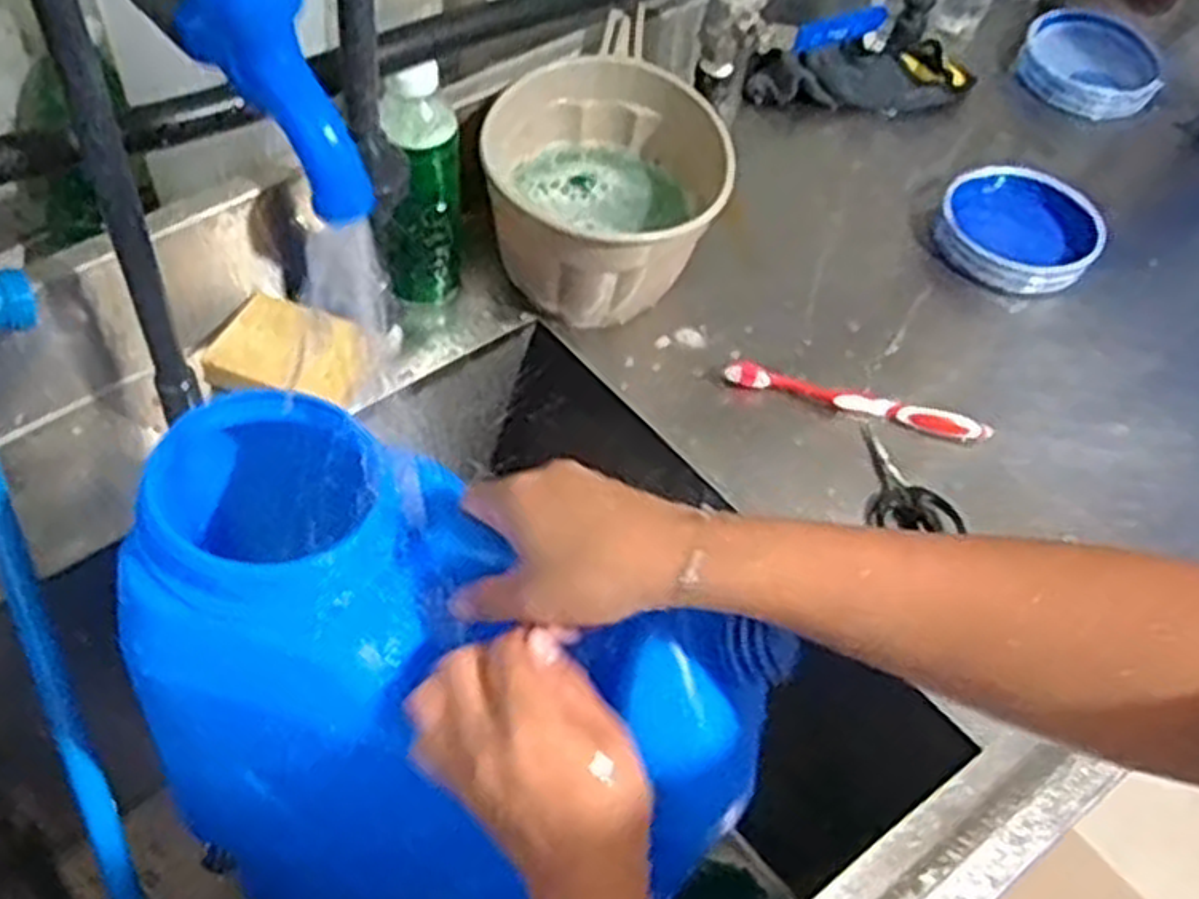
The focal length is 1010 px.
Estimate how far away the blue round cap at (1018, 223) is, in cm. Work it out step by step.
Edge pixels: (931, 231), (1107, 231)
Real size ≈ 13.8 cm
Apparent size = 1107 - 931 = 176 px
Distance from the camera = focal length * real size / apparent size = 1010 * 13.8 / 176 = 79.2 cm
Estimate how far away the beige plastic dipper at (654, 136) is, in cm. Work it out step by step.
Edge pixels: (506, 276), (726, 123)
Real size ≈ 19.7 cm
Apparent size = sqrt((726 - 506)^2 + (276 - 123)^2) = 268 px
Distance from the camera = focal length * real size / apparent size = 1010 * 19.7 / 268 = 74.2 cm
